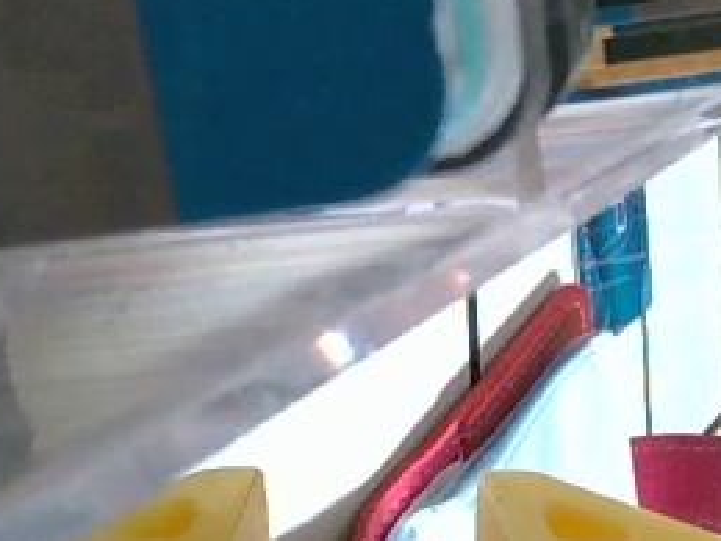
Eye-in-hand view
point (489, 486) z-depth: 0.090 m.
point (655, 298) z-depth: 0.275 m.
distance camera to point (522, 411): 0.171 m.
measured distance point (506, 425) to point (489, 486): 0.080 m.
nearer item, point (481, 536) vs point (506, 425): Point (481, 536).
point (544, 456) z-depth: 0.179 m.
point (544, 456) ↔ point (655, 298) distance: 0.107 m.
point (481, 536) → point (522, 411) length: 0.081 m.
